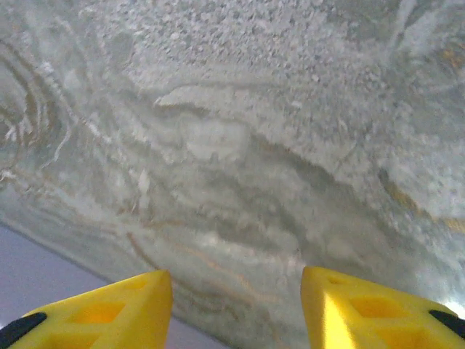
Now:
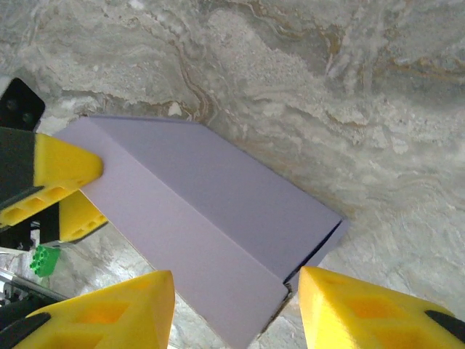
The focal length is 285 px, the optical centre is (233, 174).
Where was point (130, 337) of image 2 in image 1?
on the gripper
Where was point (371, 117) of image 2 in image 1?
out of view
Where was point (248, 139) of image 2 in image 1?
[153, 213]
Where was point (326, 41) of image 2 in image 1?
out of view
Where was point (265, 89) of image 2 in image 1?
[188, 73]
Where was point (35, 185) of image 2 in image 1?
out of view
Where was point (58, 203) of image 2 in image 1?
out of view
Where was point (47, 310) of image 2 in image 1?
on the gripper
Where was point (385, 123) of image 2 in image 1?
out of view
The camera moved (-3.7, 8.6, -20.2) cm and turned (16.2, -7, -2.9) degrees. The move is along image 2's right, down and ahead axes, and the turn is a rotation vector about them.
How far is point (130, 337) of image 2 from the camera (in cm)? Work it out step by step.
In image 1: it moves with the camera, so can't triangulate
Estimated depth ≈ 5.9 cm
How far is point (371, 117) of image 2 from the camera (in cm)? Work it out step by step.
In image 1: out of view, so can't triangulate
Estimated depth ≈ 25.8 cm
